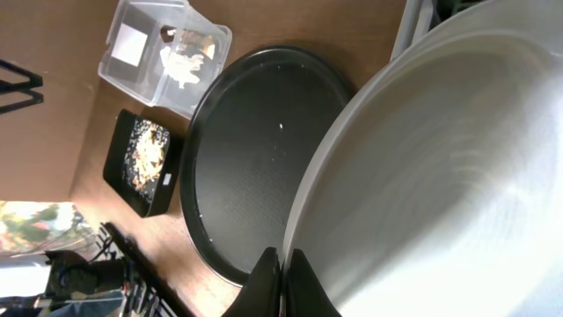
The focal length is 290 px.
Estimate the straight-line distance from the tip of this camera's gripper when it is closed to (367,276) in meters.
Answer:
0.041

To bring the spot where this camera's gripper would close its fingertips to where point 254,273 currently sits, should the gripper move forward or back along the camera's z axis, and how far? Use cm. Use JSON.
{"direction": "back", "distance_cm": 2.1}

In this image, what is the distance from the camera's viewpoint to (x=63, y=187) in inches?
37.08

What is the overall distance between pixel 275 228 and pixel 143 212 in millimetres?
348

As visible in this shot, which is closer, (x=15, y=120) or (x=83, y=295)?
(x=83, y=295)

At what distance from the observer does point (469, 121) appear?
10.3cm

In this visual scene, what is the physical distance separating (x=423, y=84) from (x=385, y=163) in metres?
0.029

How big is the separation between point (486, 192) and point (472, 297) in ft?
0.146

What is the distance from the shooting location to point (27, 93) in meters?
0.486

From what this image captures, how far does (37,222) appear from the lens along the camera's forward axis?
2255mm

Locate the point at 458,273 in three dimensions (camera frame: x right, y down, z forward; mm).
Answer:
(73, 47, 114)

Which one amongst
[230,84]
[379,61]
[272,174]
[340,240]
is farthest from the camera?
[230,84]

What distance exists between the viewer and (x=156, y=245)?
1.946 feet

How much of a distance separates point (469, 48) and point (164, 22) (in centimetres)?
74.2

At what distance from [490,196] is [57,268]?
2.066 ft

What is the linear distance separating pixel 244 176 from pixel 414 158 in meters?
0.375

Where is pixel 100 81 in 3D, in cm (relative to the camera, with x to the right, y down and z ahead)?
(-58.6, -25.1, 93.0)

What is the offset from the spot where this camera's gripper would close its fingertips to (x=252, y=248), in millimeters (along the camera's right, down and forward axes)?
(-39, 101, 332)

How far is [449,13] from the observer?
0.281 meters

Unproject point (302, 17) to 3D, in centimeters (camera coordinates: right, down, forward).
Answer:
(3.6, -21.8, 44.2)

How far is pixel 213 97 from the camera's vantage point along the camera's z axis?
20.79 inches

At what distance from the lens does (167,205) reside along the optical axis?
578mm

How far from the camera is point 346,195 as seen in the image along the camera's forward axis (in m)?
0.098

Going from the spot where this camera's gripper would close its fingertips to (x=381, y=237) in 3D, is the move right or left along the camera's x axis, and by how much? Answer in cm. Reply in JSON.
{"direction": "right", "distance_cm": 3.9}

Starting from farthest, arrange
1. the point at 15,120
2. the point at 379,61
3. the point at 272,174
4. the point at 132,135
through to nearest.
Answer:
the point at 15,120 → the point at 132,135 → the point at 272,174 → the point at 379,61

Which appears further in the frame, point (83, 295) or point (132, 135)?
point (132, 135)

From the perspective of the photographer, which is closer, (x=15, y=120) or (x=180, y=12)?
(x=180, y=12)
